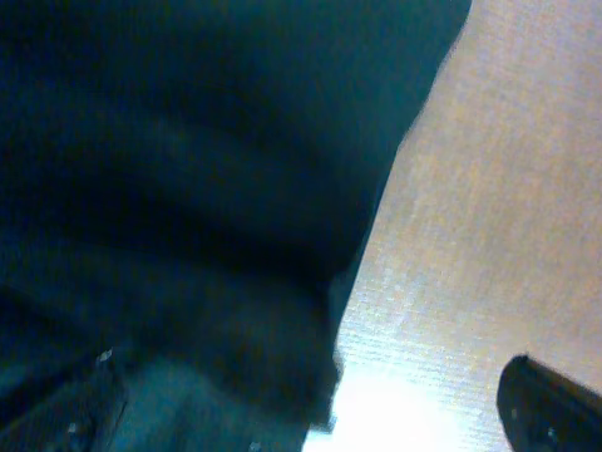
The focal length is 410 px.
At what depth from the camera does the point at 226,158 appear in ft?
0.445

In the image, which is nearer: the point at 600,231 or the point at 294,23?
the point at 294,23

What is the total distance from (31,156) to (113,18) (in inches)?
1.97

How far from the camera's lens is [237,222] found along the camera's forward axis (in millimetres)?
138

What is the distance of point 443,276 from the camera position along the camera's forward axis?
0.152 m

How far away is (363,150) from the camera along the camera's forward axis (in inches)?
5.73

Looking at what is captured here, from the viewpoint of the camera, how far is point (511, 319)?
0.158 metres

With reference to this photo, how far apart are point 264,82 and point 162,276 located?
0.073 metres

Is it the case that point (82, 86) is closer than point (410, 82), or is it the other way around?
point (82, 86)

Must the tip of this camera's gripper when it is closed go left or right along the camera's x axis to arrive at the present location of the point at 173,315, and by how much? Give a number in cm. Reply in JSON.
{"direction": "left", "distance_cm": 4.4}

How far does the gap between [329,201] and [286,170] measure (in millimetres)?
19

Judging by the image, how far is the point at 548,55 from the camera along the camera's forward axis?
0.529 feet

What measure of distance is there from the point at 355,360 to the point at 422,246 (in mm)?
48

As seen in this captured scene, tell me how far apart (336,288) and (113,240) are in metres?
0.076

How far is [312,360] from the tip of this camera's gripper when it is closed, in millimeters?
49

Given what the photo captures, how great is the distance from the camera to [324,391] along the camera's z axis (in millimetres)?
143

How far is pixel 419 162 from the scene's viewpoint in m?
0.150

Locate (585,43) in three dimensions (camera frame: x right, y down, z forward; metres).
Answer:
(0.119, -0.076, 0.165)

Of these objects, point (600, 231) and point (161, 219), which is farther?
point (600, 231)

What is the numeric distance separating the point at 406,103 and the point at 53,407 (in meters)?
0.137

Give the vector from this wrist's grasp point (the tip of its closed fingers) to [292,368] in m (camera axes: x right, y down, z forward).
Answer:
(-0.005, 0.015, 0.046)

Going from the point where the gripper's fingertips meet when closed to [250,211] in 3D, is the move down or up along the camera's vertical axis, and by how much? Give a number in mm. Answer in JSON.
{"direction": "up", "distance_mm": 39}

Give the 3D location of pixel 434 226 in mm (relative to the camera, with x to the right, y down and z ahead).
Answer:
(50, 0, 151)

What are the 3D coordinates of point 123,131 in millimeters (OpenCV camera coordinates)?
(-56, -30, 130)

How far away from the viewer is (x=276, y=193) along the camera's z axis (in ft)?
0.457
